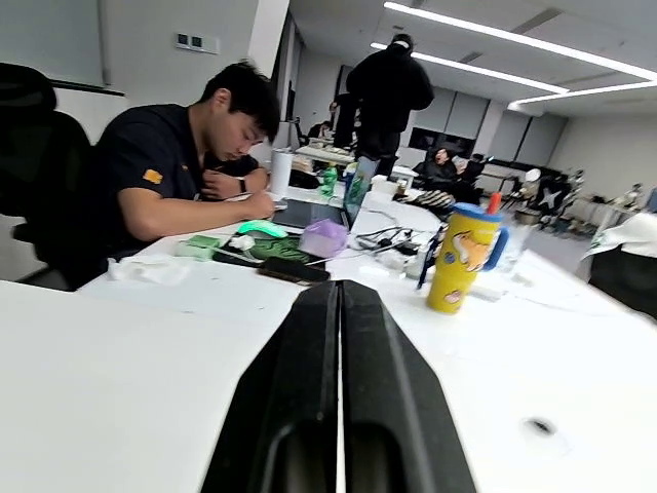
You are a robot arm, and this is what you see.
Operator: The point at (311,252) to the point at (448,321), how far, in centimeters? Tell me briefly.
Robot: 34.3 cm or so.
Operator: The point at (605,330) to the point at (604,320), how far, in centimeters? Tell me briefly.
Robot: 5.3 cm or so.
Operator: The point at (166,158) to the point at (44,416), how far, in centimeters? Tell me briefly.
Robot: 64.3 cm or so.
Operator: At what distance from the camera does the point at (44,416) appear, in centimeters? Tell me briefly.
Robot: The depth is 27.8 cm.
